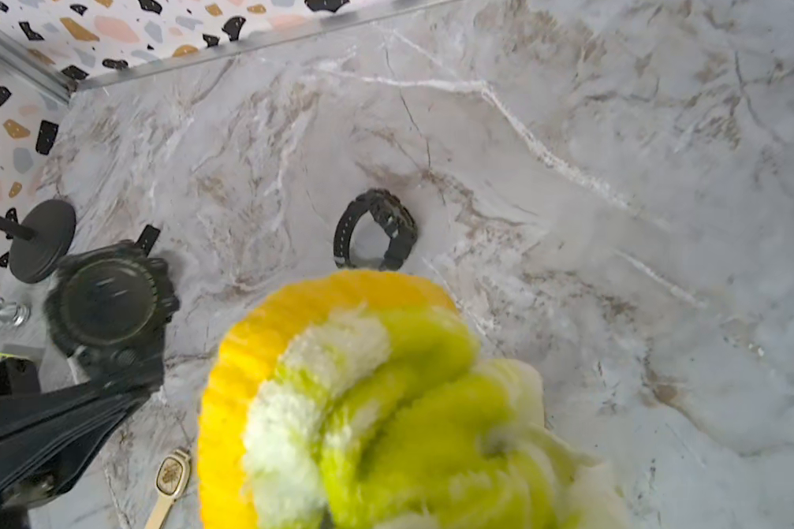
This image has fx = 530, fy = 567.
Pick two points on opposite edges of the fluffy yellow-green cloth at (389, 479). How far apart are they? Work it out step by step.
Physical span ≈ 7.4 cm
Edge pixels: (202, 483), (609, 475)
Apparent span = √((609 - 202)² + (483 - 475)²) = 407 px
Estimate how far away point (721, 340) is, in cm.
35.9
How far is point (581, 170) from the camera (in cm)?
44.7
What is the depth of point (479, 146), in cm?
50.0
